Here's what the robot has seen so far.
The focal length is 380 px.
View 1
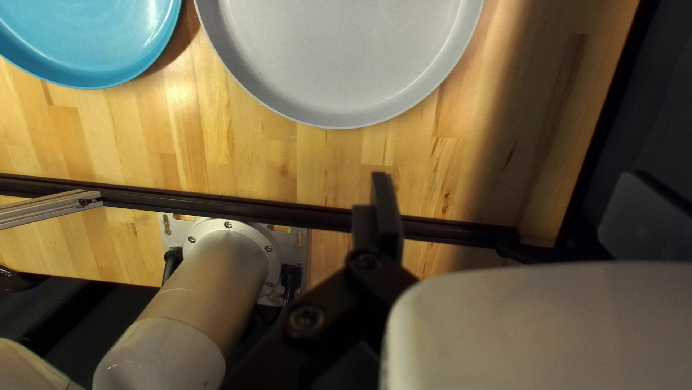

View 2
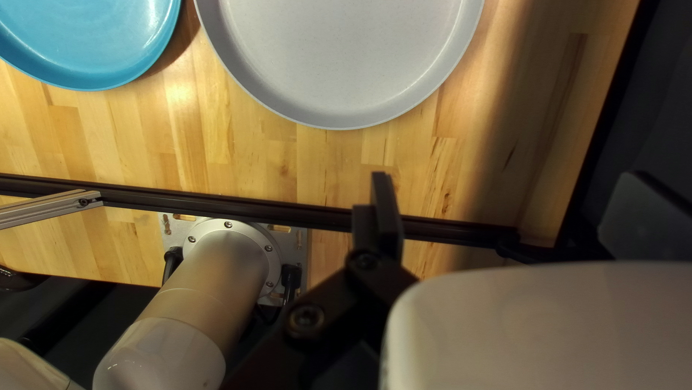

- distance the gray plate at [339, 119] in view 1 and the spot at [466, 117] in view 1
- Estimated: 0.13 metres.
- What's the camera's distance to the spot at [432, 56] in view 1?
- Approximately 0.35 metres.
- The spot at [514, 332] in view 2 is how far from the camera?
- It's about 0.07 metres away.
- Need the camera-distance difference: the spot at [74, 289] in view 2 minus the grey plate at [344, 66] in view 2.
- The spot at [74, 289] in view 2 is 0.20 metres farther back.
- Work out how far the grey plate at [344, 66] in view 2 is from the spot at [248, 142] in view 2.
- Approximately 0.13 metres.
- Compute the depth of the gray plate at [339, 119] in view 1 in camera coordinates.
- About 0.38 metres from the camera.
